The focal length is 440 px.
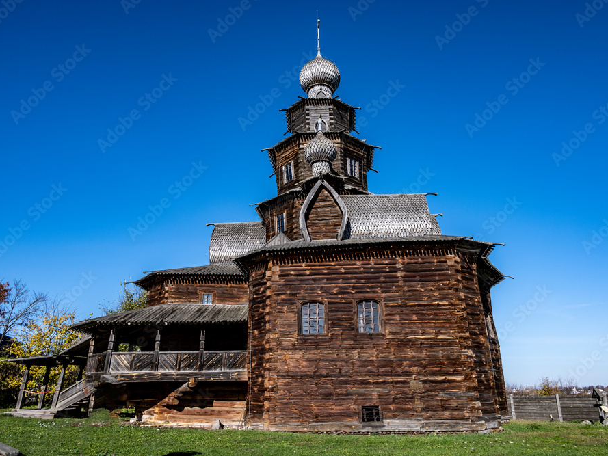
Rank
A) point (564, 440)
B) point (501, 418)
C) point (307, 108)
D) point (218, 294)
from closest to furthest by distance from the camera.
point (564, 440), point (501, 418), point (218, 294), point (307, 108)

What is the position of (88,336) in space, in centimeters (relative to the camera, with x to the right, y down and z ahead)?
(-1146, 575, 2367)

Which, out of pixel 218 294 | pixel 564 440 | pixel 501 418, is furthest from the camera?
pixel 218 294

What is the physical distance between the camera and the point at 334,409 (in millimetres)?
16021

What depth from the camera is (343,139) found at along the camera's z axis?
1044 inches

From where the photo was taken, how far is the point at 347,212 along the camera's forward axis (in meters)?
20.3

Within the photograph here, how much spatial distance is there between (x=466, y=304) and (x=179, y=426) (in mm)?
13156

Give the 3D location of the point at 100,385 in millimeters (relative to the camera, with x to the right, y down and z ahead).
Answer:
(-8461, 6560, 18523)

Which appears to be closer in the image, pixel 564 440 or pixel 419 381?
pixel 564 440

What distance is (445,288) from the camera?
16.8 meters

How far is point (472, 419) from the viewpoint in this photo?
1531 centimetres

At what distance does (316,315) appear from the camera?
56.5 feet

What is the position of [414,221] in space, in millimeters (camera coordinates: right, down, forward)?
(5281, -330, 20658)

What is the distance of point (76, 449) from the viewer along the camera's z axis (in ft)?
38.5

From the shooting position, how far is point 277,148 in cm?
2769

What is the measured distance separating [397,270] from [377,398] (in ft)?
16.0

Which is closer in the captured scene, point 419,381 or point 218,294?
point 419,381

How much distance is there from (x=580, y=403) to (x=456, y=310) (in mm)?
9436

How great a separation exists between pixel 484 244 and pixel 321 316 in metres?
7.47

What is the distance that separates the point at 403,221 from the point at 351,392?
333 inches

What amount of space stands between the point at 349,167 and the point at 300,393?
47.1 feet

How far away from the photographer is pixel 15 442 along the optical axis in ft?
41.4

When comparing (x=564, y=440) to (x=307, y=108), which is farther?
(x=307, y=108)
